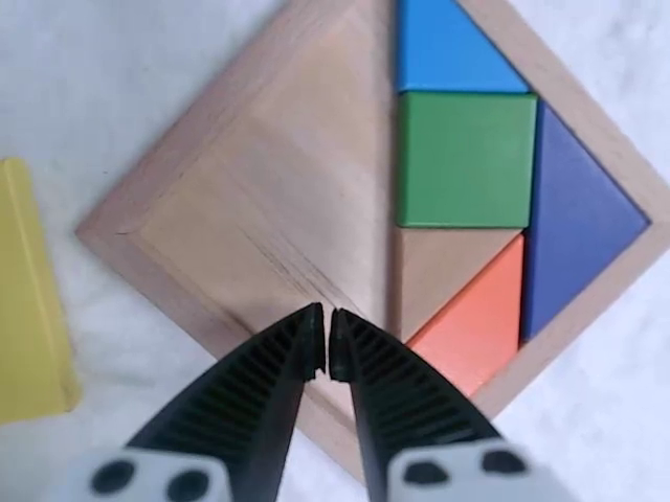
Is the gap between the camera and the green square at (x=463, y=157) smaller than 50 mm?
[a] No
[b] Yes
[a] No
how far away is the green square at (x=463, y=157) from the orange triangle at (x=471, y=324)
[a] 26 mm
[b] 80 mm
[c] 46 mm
[c] 46 mm
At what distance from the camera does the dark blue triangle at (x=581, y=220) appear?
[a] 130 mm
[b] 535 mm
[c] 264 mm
[a] 130 mm
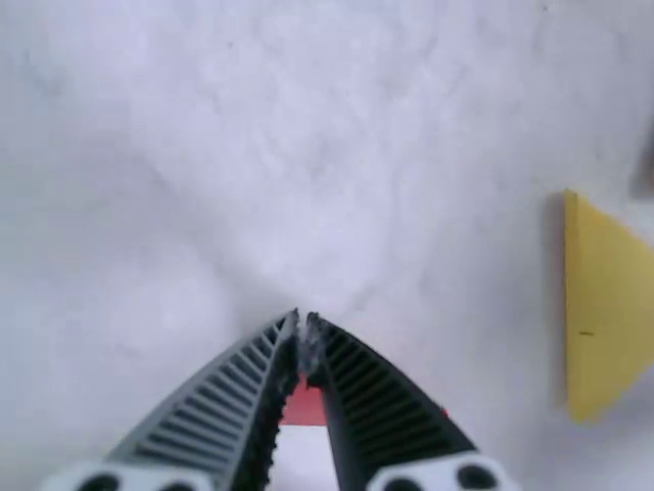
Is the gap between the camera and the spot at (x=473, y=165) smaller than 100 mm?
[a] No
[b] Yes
[a] No
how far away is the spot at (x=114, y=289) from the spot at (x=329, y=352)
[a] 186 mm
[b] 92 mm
[b] 92 mm
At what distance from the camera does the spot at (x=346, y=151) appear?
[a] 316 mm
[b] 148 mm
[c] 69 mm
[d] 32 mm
[b] 148 mm
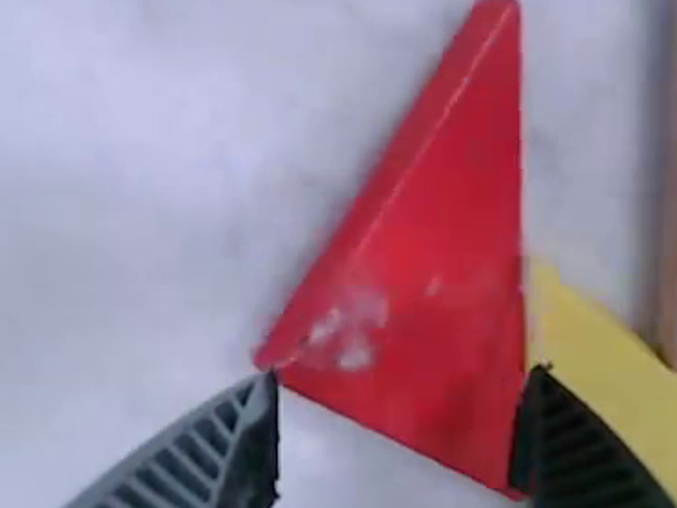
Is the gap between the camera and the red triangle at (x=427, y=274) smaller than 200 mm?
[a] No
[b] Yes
[b] Yes
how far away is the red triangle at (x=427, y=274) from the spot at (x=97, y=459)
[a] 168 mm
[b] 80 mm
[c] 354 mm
[b] 80 mm
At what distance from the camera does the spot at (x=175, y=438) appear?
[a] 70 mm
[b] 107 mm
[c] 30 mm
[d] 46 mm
[b] 107 mm
